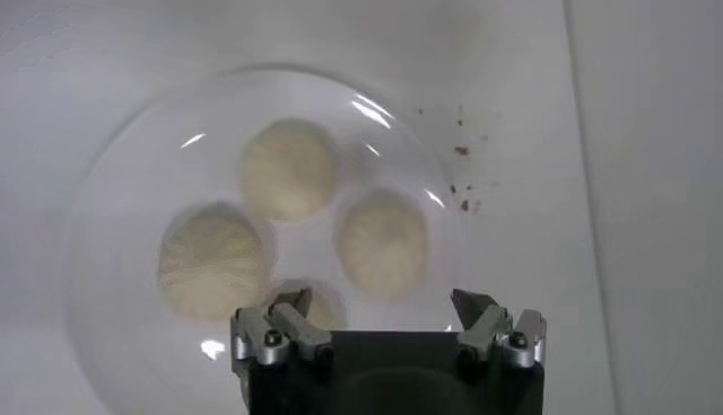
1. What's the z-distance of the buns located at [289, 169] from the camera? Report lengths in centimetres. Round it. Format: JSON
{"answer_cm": 33}
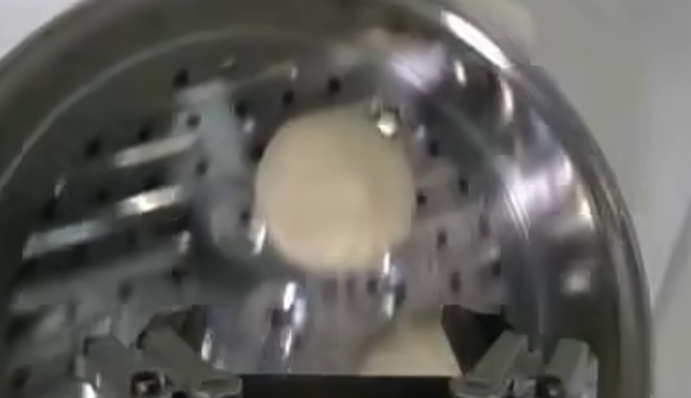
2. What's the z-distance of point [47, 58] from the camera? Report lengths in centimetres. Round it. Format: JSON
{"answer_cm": 22}
